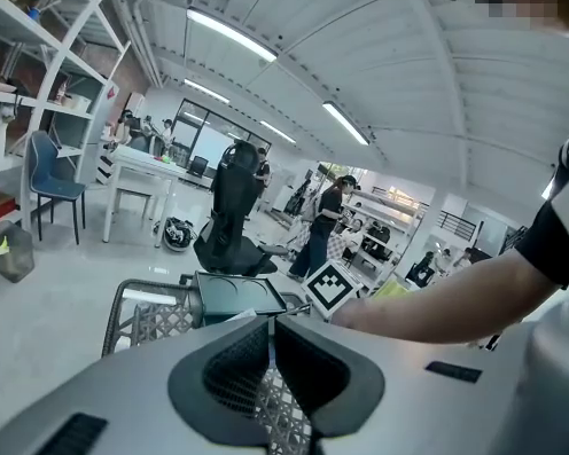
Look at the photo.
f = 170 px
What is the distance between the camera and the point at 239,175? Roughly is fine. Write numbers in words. Ninety centimetres.
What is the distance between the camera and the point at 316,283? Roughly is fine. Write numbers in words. Twenty-six centimetres.
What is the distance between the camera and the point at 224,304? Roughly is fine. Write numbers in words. Thirty-eight centimetres.
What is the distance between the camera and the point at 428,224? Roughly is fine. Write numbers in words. Two hundred ninety-eight centimetres.
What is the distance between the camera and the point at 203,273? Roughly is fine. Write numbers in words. Forty-three centimetres.
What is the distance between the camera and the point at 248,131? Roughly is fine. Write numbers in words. Four hundred eighty-six centimetres.
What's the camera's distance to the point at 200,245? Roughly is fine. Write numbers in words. One hundred eight centimetres.
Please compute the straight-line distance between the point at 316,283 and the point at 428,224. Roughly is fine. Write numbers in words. Three hundred ninety-five centimetres.
